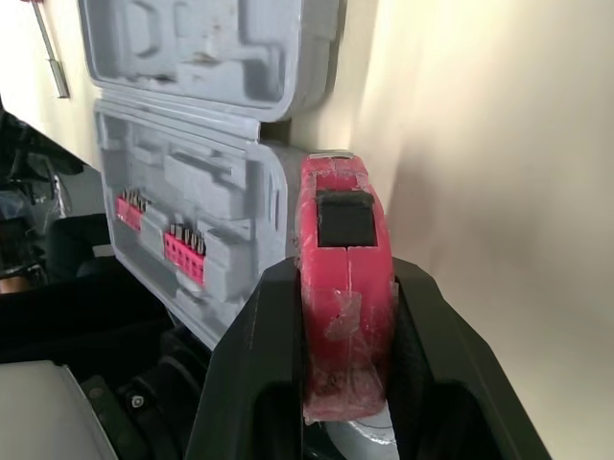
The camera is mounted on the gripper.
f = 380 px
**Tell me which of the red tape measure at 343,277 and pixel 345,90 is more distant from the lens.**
pixel 345,90

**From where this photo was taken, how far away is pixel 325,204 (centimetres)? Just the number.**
7.6

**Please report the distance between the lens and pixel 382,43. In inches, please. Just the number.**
4.6

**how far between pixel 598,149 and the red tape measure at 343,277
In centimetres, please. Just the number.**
6.9

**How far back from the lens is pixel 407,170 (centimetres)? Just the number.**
12.0

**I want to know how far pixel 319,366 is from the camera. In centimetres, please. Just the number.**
6.9

